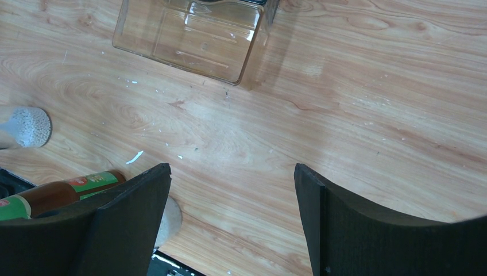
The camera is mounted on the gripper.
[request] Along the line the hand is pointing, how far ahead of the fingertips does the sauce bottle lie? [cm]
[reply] 3.7 centimeters
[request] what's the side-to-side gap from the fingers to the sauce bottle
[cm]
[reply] 18.9 centimeters to the left
